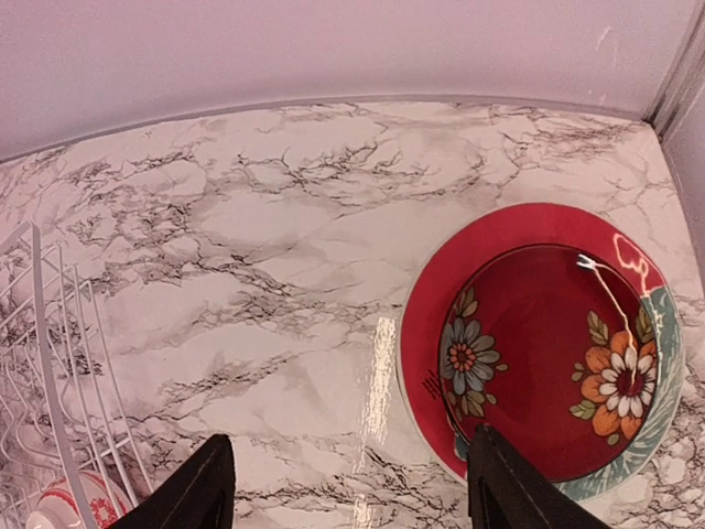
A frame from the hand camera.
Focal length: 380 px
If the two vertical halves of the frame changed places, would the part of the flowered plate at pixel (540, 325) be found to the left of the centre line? Yes
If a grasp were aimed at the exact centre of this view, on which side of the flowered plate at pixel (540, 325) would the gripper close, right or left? Left
